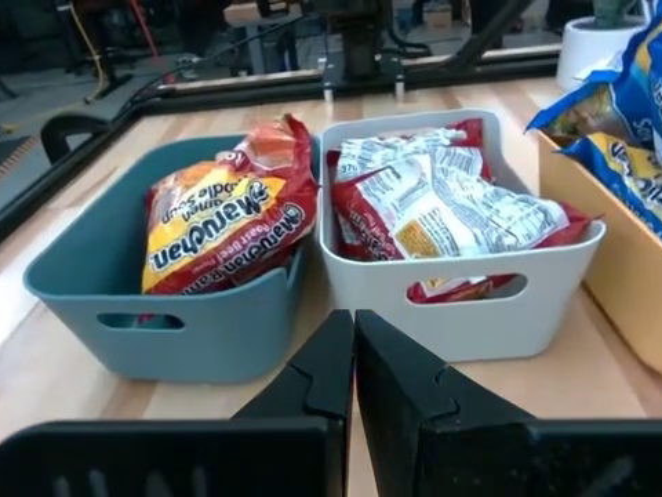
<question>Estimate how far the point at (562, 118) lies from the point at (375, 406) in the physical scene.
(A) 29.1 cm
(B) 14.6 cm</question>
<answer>A</answer>
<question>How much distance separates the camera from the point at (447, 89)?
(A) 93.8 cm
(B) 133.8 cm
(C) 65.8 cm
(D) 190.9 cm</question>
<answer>C</answer>
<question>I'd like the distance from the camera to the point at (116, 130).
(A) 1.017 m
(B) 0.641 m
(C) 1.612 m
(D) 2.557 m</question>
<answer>B</answer>
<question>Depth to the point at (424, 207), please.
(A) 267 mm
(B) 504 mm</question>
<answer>A</answer>
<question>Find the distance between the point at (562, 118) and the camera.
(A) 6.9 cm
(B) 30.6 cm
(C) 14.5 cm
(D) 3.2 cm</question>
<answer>B</answer>
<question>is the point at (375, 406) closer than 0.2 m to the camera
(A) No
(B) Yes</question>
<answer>B</answer>
